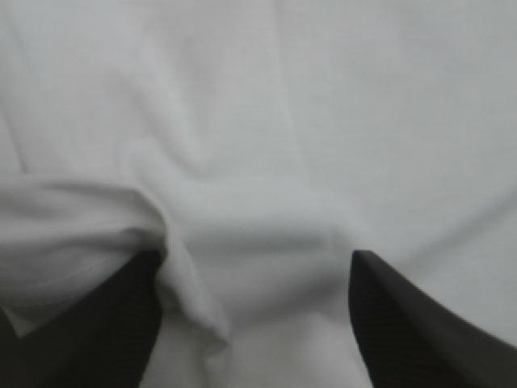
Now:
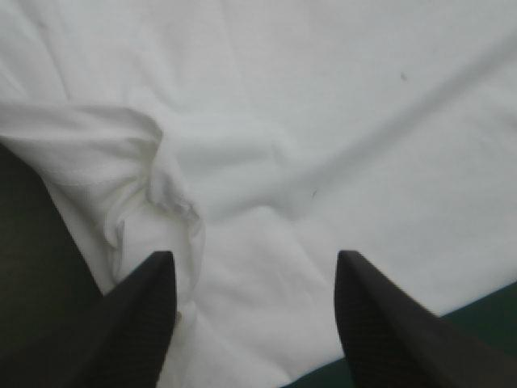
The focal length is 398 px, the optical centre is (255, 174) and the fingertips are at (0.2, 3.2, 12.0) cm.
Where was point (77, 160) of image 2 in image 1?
[46, 267]
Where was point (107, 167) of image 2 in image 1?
[89, 271]
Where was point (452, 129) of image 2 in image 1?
out of view
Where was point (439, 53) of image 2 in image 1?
out of view
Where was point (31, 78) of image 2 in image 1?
out of view
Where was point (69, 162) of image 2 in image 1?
[31, 273]
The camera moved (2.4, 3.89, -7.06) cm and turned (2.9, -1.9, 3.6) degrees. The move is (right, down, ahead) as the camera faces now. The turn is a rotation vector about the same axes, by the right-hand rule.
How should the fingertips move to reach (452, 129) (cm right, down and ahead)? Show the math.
In image 1: out of view, so can't triangulate
Depth ≈ 22.8 cm
Right of the camera = (x - centre x) · depth / focal length = (452 - 255) · 22.8 / 398 = 11.3 cm
Down from the camera = (y - centre y) · depth / focal length = (129 - 174) · 22.8 / 398 = -2.6 cm
Offset = (right, down, depth) - fingertips = (11.3, -2.6, 22.8) - (0.2, 3.2, 12.0) = (11.1, -5.8, 10.8) cm
Between the fingers? no
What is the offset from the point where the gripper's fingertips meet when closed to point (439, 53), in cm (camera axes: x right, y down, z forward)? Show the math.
In image 1: out of view, so can't triangulate
Depth ≈ 22.2 cm
Right of the camera ≈ 10.2 cm
Down from the camera ≈ -6.6 cm
Offset = (right, down, depth) - fingertips = (10.2, -6.6, 22.2) - (0.2, 3.2, 12.0) = (10.0, -9.8, 10.2) cm
Between the fingers? no
